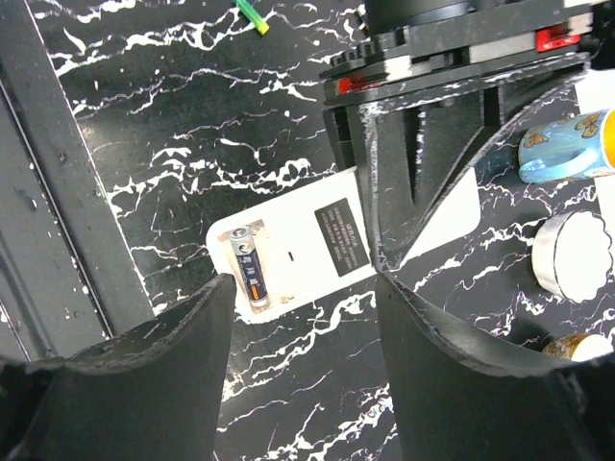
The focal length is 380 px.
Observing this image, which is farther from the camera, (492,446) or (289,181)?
(289,181)

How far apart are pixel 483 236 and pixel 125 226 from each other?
1.488 feet

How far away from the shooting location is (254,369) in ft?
1.301

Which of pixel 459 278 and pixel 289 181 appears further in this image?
pixel 459 278

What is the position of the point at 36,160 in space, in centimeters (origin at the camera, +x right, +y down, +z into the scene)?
(-23.6, -6.3, 32.0)

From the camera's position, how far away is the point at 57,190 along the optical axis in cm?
32.7

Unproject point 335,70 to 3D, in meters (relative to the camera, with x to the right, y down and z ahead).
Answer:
(0.011, -0.071, 0.162)

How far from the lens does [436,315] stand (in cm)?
9.8

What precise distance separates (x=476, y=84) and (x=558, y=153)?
0.434 metres

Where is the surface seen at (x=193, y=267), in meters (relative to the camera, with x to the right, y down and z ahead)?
(-0.116, 0.032, 0.370)

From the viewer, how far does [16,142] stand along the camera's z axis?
1.015 feet

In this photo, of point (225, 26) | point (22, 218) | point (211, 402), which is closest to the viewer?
point (211, 402)

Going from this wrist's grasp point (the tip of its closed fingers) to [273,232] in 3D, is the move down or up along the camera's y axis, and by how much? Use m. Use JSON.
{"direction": "up", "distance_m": 0.020}

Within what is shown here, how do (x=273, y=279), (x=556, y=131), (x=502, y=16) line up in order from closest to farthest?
1. (x=502, y=16)
2. (x=273, y=279)
3. (x=556, y=131)

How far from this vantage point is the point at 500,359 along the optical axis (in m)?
0.065

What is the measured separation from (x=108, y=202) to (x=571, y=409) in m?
0.373

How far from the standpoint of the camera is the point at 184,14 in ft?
1.188

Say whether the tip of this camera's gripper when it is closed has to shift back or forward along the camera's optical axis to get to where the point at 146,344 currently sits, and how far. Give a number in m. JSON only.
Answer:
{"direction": "back", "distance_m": 0.069}

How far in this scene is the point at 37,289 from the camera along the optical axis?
1.040 feet

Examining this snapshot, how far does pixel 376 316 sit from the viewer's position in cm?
45.7

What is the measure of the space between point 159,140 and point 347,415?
14.42 inches

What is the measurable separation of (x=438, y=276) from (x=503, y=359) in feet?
1.486

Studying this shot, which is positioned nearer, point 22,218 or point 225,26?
point 22,218

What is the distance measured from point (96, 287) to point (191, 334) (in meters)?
0.302

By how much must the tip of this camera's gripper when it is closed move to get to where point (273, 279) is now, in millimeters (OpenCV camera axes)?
(-16, 2, 32)

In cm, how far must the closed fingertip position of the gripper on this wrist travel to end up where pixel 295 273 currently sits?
3.2

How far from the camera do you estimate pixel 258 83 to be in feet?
1.289
